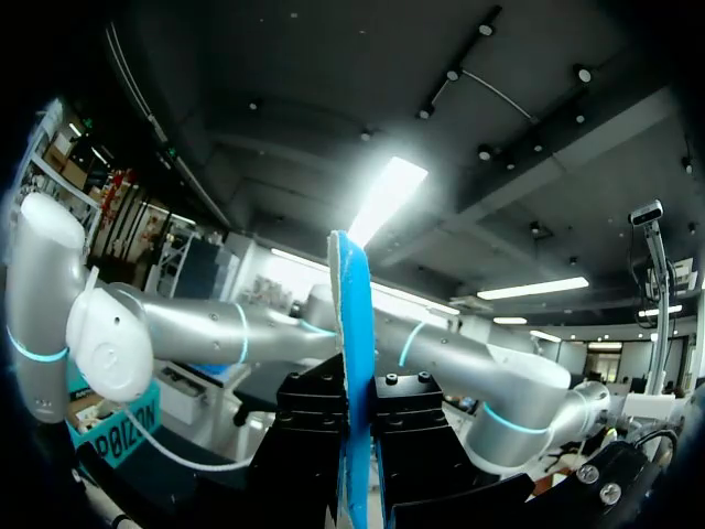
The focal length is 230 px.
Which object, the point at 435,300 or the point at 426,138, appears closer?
the point at 426,138

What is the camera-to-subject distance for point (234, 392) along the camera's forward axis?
3.428 feet

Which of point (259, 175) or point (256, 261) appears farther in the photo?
point (256, 261)

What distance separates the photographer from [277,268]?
18.239ft

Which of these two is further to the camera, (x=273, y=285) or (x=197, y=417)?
(x=273, y=285)

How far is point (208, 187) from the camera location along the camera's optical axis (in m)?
3.632

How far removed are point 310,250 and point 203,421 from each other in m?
4.481

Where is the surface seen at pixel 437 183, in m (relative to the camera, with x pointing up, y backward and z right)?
(1.065, -2.594, 0.963)

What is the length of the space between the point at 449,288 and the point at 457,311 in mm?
654

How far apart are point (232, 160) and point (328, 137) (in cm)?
217.8

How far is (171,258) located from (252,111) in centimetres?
301.5

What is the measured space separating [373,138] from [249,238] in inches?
171.60

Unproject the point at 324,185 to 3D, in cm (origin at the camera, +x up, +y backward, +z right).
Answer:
(133.2, -345.7, -54.0)

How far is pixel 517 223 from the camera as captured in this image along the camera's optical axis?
9.112ft

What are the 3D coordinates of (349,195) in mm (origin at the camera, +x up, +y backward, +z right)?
(1165, -3489, -142)

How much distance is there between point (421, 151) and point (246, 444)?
9.984ft

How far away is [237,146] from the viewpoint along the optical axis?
3.015 m

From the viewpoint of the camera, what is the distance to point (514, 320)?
492.3 cm

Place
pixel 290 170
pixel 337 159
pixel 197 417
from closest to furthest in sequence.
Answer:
pixel 197 417
pixel 337 159
pixel 290 170

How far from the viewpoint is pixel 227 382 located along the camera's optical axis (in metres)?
1.118

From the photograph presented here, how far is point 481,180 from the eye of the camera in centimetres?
217.3

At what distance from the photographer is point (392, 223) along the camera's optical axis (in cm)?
357.9

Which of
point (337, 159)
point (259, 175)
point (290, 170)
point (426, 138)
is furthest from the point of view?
point (259, 175)
